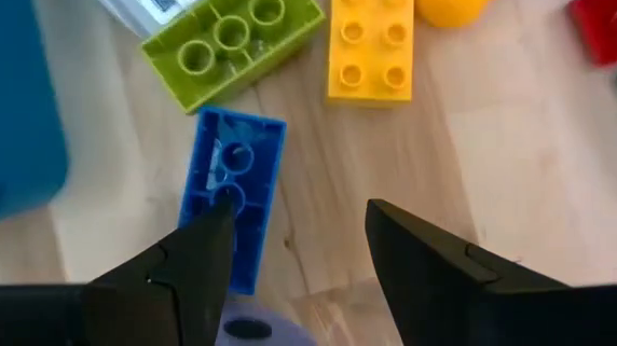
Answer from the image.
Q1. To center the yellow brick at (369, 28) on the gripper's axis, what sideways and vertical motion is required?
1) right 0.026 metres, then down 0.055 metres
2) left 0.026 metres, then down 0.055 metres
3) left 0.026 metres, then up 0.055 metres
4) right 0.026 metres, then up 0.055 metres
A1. 4) right 0.026 metres, then up 0.055 metres

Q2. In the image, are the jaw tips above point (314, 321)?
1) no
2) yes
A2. 2) yes

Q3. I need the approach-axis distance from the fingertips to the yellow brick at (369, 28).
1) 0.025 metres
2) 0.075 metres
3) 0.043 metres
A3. 3) 0.043 metres

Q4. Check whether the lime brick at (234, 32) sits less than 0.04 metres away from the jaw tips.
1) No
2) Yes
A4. 1) No

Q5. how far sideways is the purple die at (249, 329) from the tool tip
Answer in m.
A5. left 0.018 metres

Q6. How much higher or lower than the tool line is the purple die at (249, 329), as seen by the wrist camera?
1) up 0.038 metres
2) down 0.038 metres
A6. 2) down 0.038 metres

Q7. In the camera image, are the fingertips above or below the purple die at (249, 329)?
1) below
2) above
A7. 2) above

